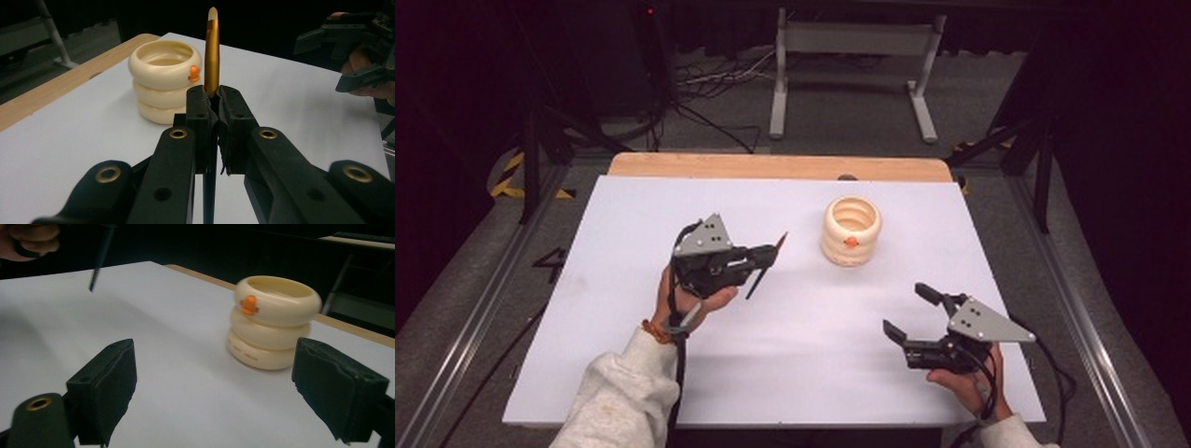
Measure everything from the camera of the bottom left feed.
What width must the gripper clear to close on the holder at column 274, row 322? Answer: About 9.5 cm
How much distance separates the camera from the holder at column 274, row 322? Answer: About 22.3 cm
